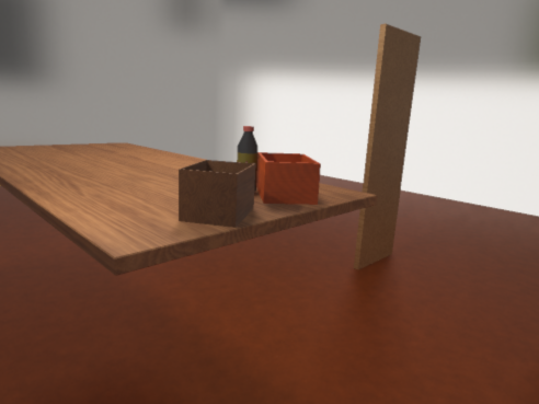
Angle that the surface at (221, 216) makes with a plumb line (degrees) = 0
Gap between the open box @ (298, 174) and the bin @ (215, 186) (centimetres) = 5.9
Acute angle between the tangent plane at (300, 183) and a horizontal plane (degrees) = 90
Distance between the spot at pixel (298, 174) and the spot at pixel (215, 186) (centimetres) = 27.1
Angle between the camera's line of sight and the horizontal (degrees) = 14
